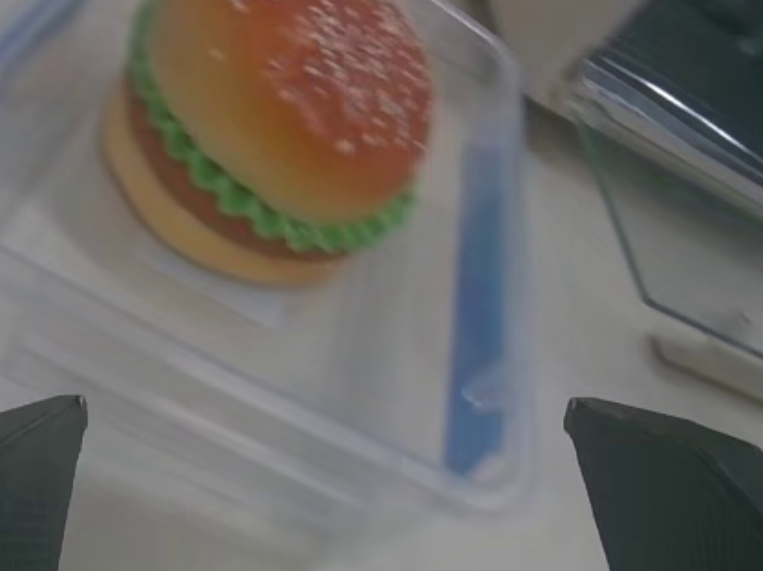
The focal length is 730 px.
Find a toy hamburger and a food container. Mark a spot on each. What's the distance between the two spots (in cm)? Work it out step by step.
Toy hamburger: at (268, 127), depth ≈ 18.8 cm
Food container: at (205, 429), depth ≈ 18.6 cm
Offset in the image plane ≈ 8.0 cm
Depth offset = 18.8 - 18.6 = 0.2 cm
Straight-line distance = √(offset in the image plane² + depth offset²) = √(8.0² + 0.2²) = 8.0 cm
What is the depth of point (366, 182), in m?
0.199
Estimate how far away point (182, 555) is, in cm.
16.9
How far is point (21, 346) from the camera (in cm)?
17.5
